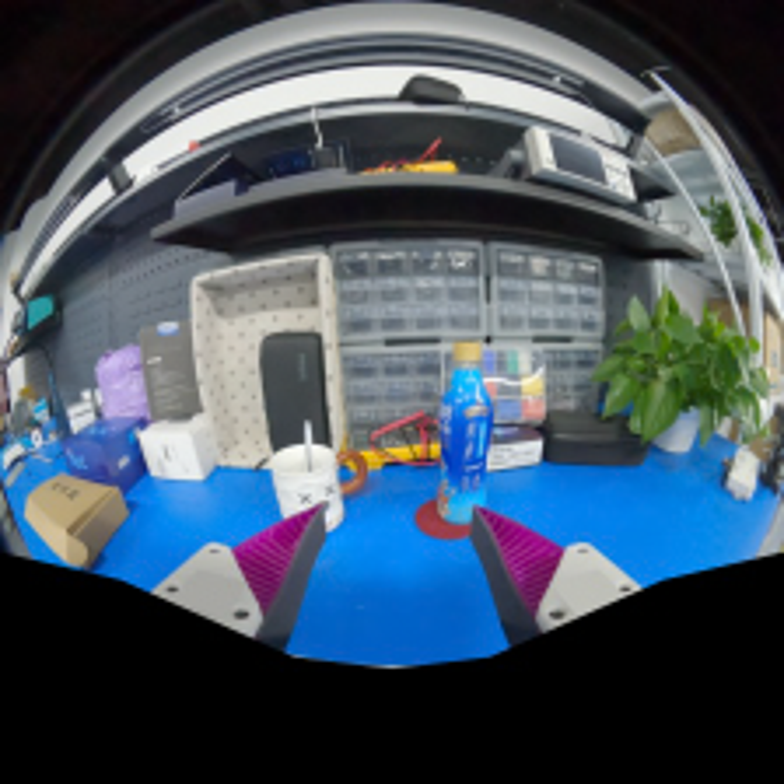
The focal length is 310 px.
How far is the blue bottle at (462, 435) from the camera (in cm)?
33.7
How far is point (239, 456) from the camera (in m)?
0.52
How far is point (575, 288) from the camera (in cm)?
52.7
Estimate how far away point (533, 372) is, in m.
0.51
